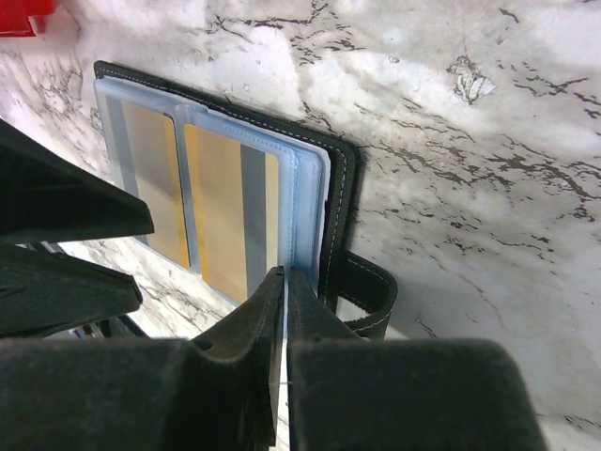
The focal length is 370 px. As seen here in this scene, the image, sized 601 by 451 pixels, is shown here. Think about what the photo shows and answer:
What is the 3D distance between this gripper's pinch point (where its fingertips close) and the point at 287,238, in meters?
0.018

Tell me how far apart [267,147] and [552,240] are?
0.090 metres

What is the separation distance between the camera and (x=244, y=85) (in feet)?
0.453

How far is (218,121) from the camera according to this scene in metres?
0.142

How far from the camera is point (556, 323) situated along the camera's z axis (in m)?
0.100

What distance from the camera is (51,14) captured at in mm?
212

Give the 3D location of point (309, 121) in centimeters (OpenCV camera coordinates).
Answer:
(0.2, -3.6, 12.6)

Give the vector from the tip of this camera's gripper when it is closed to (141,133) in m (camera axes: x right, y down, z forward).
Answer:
(-0.071, -0.064, 0.024)

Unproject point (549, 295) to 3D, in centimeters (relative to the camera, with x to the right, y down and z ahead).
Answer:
(6.6, 1.8, 9.8)

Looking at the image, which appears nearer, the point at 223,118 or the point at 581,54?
the point at 581,54

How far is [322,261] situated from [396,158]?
49 millimetres

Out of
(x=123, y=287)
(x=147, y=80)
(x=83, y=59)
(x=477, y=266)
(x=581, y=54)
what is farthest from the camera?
(x=83, y=59)

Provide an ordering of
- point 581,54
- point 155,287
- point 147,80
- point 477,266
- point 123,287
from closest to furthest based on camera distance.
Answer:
1. point 581,54
2. point 477,266
3. point 123,287
4. point 147,80
5. point 155,287

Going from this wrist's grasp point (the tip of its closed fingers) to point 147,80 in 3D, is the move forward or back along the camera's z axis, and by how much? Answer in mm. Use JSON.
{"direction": "forward", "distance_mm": 21}

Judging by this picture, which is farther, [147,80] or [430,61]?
[147,80]

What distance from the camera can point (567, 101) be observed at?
0.262 feet

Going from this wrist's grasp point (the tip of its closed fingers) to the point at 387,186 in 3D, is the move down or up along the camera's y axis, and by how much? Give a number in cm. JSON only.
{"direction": "up", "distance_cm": 3.3}

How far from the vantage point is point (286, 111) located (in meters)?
0.130

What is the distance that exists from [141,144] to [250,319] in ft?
0.411

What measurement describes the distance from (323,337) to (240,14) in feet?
0.365

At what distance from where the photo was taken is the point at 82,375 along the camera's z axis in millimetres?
32

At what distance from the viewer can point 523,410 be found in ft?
0.102

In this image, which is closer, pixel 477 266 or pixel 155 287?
pixel 477 266

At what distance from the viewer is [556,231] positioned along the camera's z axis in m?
0.091

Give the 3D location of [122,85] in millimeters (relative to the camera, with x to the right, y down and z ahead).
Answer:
(-85, -67, 172)

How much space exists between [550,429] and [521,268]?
5.7 centimetres
